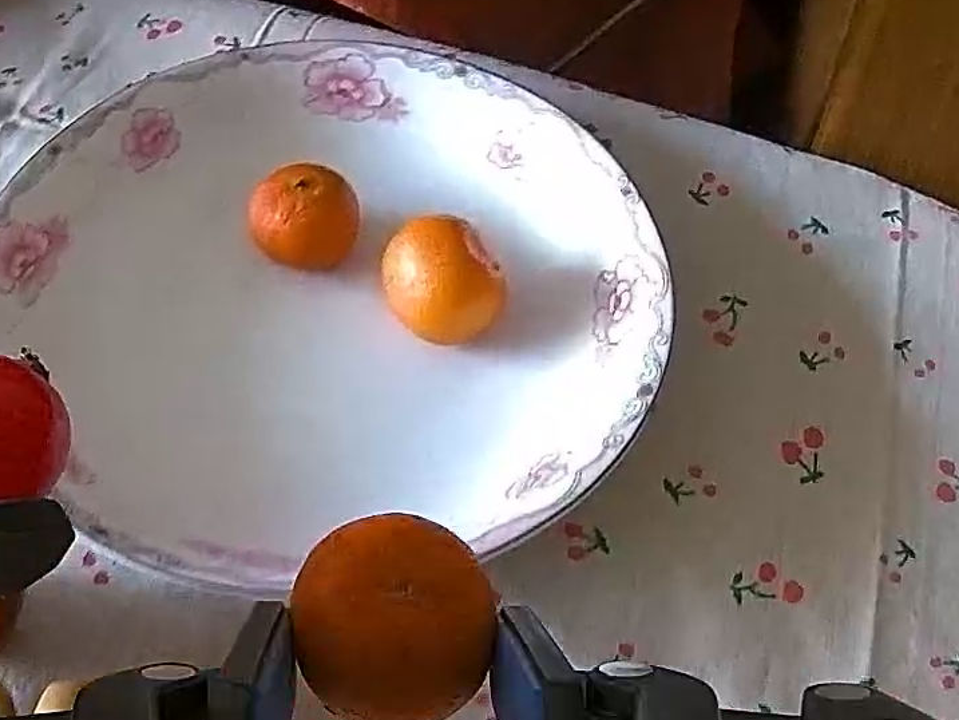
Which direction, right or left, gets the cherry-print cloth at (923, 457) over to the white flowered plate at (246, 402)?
left
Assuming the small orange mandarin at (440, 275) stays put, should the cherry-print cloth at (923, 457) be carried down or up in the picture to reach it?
up
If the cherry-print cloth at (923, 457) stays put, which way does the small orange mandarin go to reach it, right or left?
right
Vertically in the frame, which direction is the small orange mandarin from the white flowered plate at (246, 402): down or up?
up
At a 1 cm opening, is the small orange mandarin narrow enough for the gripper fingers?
nope
